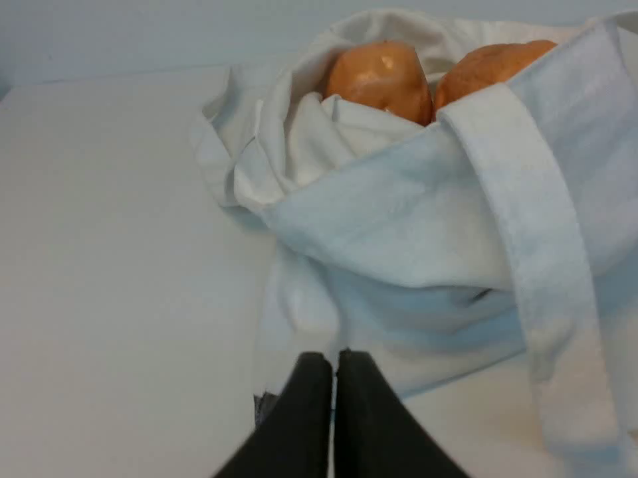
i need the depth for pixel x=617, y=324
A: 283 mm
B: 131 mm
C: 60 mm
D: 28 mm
A: 283 mm
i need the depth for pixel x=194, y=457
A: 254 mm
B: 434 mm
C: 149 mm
A: 254 mm
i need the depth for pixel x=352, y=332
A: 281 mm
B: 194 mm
A: 281 mm
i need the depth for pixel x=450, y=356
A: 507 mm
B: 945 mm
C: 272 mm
C: 272 mm
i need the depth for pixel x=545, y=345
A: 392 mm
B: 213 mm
B: 213 mm
